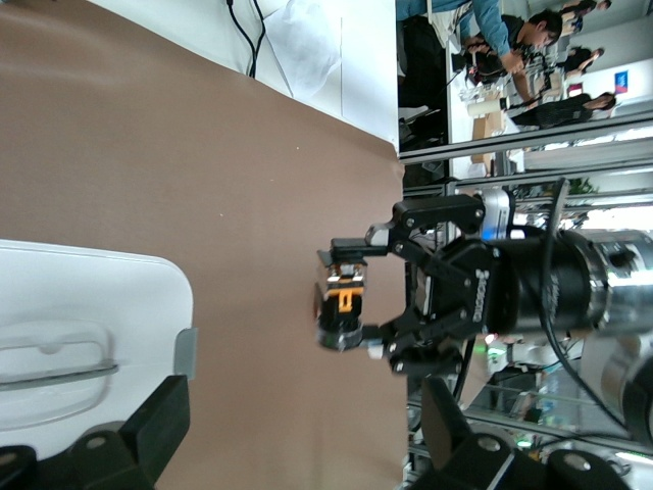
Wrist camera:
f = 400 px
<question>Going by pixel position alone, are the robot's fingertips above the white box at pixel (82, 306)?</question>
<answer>no</answer>
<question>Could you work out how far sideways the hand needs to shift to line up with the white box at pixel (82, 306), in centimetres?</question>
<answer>left 24.1 cm</answer>
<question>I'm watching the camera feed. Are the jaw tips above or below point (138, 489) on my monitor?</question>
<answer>above</answer>
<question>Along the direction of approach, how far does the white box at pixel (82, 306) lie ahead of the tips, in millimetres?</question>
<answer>232 mm</answer>
